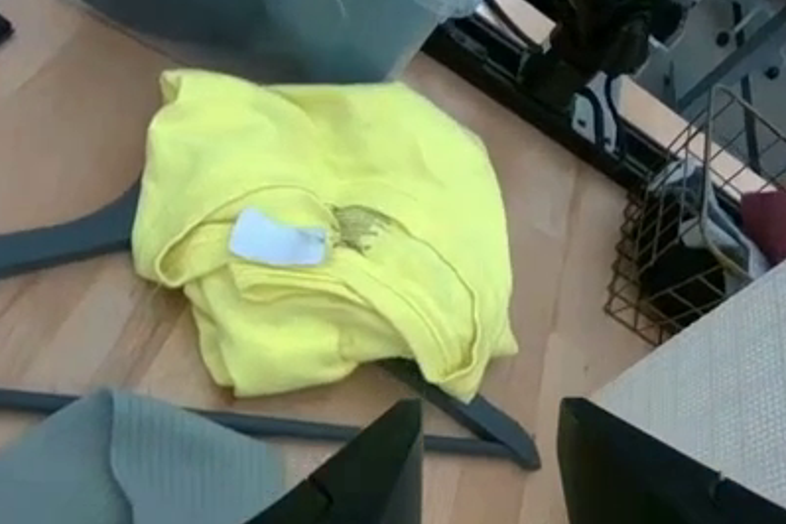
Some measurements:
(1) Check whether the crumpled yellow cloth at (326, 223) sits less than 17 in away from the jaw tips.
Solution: Yep
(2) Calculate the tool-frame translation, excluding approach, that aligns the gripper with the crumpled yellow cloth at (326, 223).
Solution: 2.7 in left / 0.9 in down
